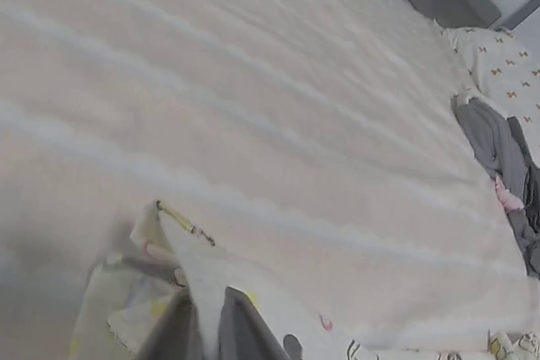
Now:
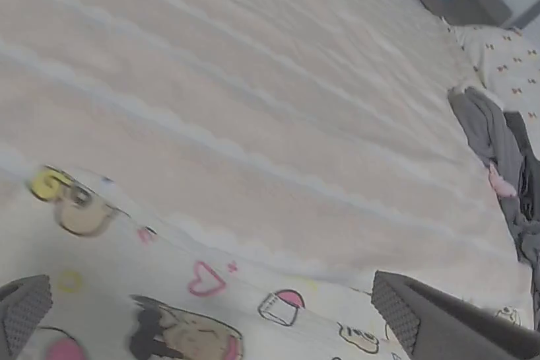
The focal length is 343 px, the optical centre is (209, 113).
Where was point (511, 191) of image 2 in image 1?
[518, 204]
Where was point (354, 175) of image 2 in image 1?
[386, 216]
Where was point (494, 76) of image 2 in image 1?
[488, 80]
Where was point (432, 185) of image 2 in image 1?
[452, 212]
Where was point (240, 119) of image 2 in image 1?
[270, 170]
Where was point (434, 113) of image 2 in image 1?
[443, 128]
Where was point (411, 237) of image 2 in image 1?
[442, 275]
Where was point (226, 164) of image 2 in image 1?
[262, 231]
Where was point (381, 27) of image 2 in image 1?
[384, 36]
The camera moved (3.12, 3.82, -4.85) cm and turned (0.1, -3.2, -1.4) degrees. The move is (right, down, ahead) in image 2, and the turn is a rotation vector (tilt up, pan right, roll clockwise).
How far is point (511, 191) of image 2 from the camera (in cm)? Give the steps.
Same point in image 1: (518, 204)
Lens distortion: too large to triangulate
Estimated depth ≈ 51.0 cm
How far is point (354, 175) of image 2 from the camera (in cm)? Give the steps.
Same point in image 1: (386, 216)
Lens distortion: too large to triangulate
Estimated depth ≈ 32.8 cm
